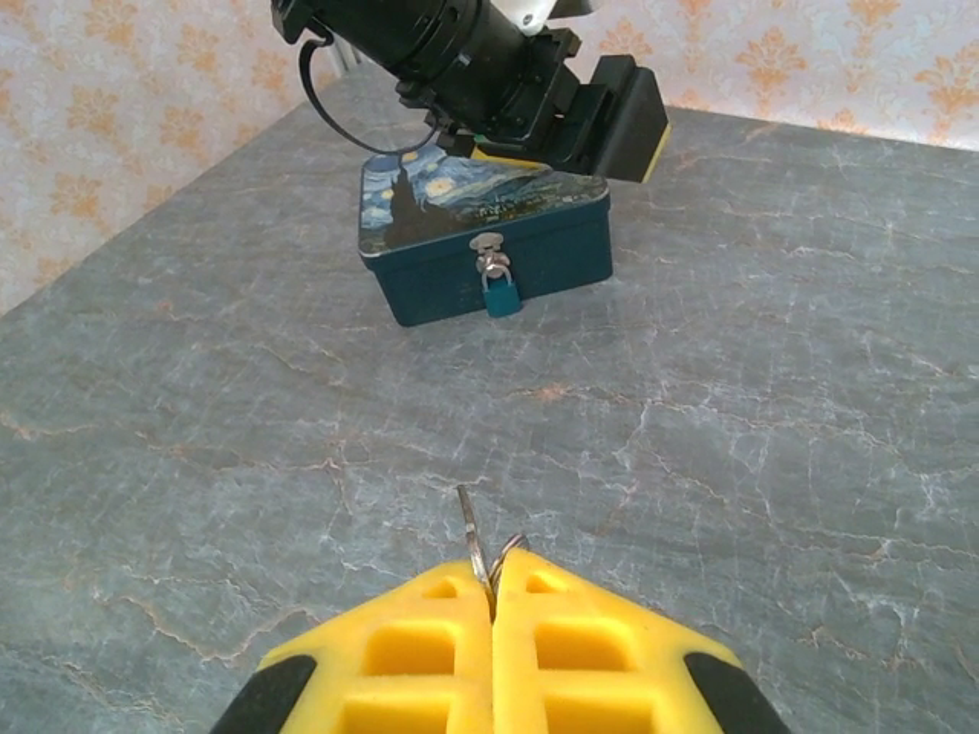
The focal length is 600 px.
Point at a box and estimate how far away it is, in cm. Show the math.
Position in the image: (464, 236)
Endpoints: (360, 243), (608, 214)
Span in the image = √((608 − 360)² + (243 − 214)²) = 250 px
Real span ≈ 16.9 cm
Distance = focal length × real span ÷ span in the image = 600 × 16.9 ÷ 250 = 40.6 cm
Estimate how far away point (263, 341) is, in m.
0.483
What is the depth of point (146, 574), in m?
0.366
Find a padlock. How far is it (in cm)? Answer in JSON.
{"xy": [500, 297], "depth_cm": 42.9}
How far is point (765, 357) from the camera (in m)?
0.371
